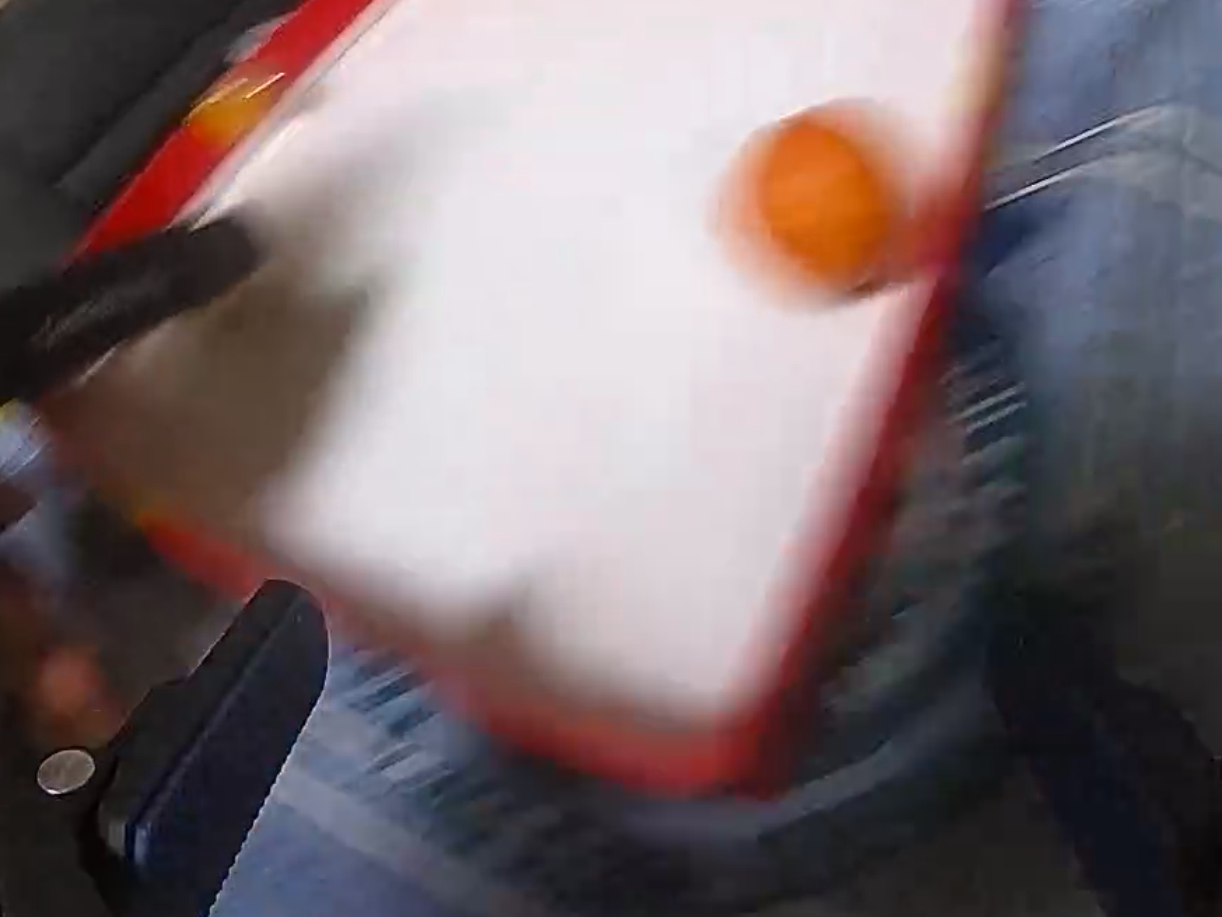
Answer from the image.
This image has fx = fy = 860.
Which side of the frame, left or right, holds the orange near (819, 199)?
Answer: Right
Would panning the wrist camera slightly right bring the orange near (819, 199) nearer the image centre?
Answer: Yes
